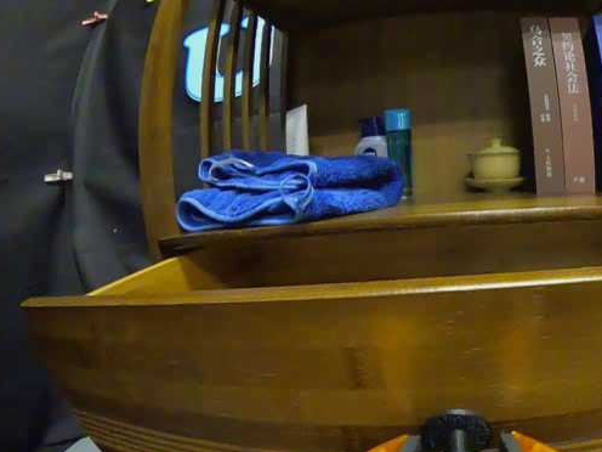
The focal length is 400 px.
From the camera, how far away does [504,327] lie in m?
0.12

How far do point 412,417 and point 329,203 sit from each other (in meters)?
0.22

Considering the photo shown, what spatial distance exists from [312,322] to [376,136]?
48.9cm

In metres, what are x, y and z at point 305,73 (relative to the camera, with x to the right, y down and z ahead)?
(-0.017, -0.311, 0.678)

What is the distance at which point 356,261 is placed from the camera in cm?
36.0

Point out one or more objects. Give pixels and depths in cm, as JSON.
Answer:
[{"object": "teal-capped bottle", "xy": [399, 143], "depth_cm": 54.1}, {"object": "folded blue towel", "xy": [285, 186], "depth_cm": 35.0}, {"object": "beige lidded cup", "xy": [495, 162], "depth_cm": 48.0}, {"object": "worktop", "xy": [528, 207], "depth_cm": 26.3}, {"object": "drawer", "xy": [455, 360], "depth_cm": 12.3}]

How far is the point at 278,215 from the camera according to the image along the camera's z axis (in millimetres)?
335

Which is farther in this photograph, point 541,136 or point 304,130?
point 304,130

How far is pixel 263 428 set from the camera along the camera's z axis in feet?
0.52

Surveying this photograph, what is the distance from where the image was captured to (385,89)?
0.62m

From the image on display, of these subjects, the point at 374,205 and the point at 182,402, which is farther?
the point at 374,205

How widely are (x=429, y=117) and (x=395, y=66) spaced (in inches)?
4.82

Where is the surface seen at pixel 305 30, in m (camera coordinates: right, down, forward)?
(-0.032, -0.412, 0.669)

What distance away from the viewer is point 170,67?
0.38m

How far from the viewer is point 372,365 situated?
0.14m

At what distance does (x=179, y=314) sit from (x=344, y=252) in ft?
0.72

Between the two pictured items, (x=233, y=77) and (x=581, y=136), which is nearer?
(x=581, y=136)

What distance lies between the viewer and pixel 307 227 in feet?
1.06
